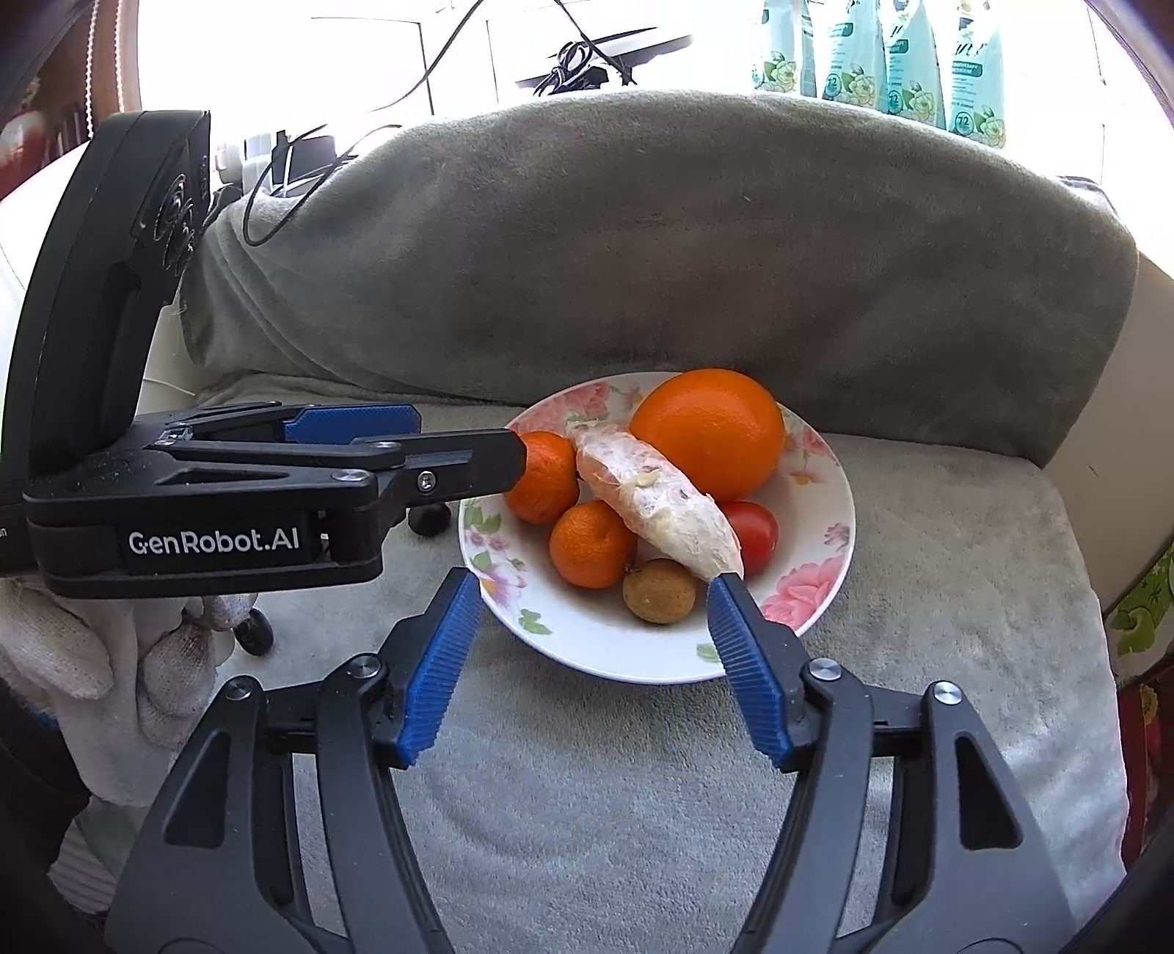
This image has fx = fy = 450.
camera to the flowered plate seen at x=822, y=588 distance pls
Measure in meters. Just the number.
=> 0.151
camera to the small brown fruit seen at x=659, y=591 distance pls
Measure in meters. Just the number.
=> 0.162
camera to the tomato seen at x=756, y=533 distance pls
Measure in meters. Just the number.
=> 0.173
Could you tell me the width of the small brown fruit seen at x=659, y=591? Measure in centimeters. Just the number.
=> 2.9
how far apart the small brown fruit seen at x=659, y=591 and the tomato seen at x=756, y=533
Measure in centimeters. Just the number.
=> 4.7
